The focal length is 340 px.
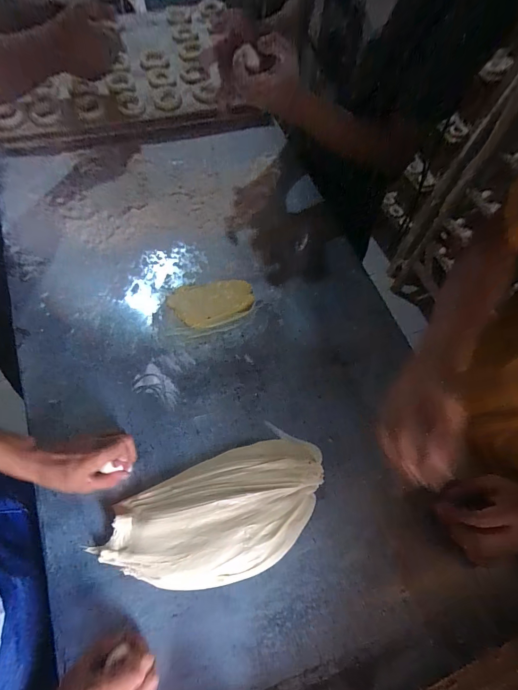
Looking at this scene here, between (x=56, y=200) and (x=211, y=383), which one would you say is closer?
(x=211, y=383)

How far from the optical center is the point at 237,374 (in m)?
0.547

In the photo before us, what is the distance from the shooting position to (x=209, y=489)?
41.6cm

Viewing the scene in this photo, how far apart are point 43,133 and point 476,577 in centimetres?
120.7

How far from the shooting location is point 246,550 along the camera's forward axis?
38.2 centimetres

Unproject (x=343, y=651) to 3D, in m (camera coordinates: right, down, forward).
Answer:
(0.104, 0.378, 0.351)

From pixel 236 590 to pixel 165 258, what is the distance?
58.5cm

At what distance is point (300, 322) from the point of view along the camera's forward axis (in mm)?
622

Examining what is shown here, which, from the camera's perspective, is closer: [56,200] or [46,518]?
[46,518]

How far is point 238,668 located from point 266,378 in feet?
1.288

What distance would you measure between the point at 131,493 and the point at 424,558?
402 mm

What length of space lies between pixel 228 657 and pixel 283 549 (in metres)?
0.143

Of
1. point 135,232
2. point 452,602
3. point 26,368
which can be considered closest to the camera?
point 452,602

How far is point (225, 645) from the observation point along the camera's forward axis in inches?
13.23

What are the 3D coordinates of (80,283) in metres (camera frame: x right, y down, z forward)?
(-0.333, -0.101, 0.630)

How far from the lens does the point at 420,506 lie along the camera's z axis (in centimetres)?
44.8

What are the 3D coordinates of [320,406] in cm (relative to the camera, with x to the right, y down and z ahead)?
(9.4, 10.9, 54.2)

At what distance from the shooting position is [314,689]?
0.323 m

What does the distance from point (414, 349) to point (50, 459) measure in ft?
1.883

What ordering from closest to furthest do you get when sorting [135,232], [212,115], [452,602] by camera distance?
[452,602] < [135,232] < [212,115]

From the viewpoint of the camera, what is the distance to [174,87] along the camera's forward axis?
0.945 metres

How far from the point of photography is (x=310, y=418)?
530 millimetres

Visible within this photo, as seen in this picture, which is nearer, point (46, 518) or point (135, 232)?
point (46, 518)
